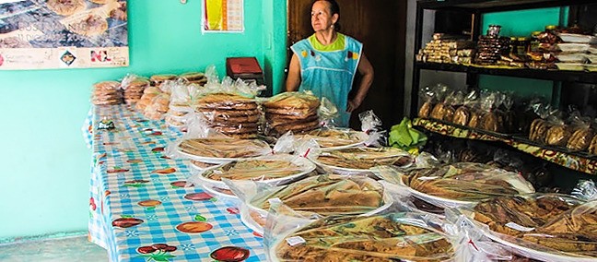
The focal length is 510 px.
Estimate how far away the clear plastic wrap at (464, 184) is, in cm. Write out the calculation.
Edges: (373, 169), (535, 191)
True span ≈ 38.7 cm
Span in pixels = √((535 - 373)² + (191 - 169)²) = 163 px
Depth = focal length × true span / span in pixels = 510 × 38.7 / 163 = 121.1 cm
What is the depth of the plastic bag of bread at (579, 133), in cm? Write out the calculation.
Edges: (587, 116), (578, 151)
True span ≈ 14.7 cm
Span in pixels = √((587 - 578)² + (151 - 116)²) = 36 px
Depth = focal length × true span / span in pixels = 510 × 14.7 / 36 = 208.2 cm
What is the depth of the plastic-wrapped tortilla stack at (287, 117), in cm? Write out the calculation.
Edges: (261, 104), (320, 104)
True span ≈ 23.8 cm
Span in pixels = 320 - 261 = 59 px
Depth = focal length × true span / span in pixels = 510 × 23.8 / 59 = 205.7 cm
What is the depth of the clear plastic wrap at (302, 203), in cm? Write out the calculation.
Edges: (238, 207), (392, 199)
True span ≈ 33.9 cm
Span in pixels = √((392 - 238)² + (207 - 199)²) = 154 px
Depth = focal length × true span / span in pixels = 510 × 33.9 / 154 = 112.3 cm
